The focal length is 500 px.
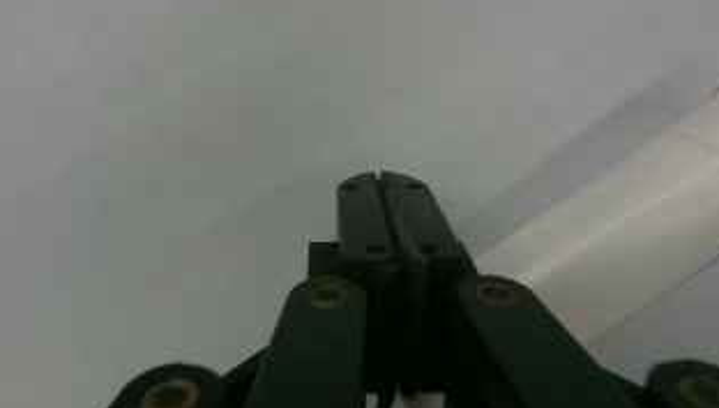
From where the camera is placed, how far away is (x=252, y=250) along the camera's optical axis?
0.12 meters

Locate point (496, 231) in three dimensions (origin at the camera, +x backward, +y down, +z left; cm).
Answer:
(-11.7, 0.6, -3.2)

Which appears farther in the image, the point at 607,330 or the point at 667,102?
the point at 667,102

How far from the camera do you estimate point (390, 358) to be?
0.271 ft

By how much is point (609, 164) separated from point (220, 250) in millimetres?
95

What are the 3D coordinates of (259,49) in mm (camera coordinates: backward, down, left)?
(-130, -41, 27)

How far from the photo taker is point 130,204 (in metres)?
0.13

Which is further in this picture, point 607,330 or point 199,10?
point 199,10

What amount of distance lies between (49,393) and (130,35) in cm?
9.6

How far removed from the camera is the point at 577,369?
6.0cm

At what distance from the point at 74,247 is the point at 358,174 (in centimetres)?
7.7

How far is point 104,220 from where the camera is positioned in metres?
0.13

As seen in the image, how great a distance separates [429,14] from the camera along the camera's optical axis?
0.415ft

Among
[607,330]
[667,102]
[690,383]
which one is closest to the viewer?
[690,383]

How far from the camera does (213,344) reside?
0.12 m

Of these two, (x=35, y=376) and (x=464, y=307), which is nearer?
(x=464, y=307)

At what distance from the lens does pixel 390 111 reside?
12.4cm

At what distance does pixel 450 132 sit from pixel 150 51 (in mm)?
84

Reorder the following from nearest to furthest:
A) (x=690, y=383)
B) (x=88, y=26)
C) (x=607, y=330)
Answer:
(x=690, y=383)
(x=607, y=330)
(x=88, y=26)

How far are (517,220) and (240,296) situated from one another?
68mm

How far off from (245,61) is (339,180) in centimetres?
4.3

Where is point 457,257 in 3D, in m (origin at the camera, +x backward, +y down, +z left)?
(-0.079, 0.008, -0.015)

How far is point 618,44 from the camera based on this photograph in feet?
0.39
